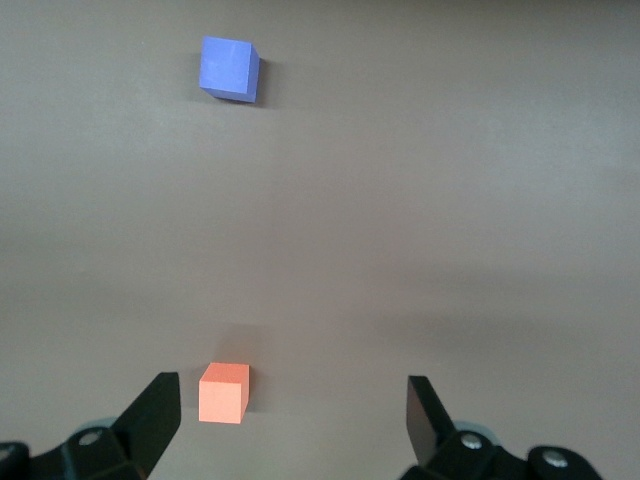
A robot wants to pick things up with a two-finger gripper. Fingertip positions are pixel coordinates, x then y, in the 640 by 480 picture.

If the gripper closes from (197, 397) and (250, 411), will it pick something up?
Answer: Yes

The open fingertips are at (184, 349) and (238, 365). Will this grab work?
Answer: No

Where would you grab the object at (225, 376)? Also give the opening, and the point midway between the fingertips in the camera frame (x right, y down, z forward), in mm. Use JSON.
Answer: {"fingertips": [[199, 375], [250, 405]], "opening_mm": 90, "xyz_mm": [-146, 223, 576]}

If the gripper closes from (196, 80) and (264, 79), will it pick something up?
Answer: Yes

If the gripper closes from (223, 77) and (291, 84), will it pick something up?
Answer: No

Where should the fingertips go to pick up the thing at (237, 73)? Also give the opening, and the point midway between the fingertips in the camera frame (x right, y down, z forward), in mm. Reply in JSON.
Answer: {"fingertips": [[197, 63], [265, 72]], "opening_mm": 88, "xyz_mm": [-118, -226, 500]}

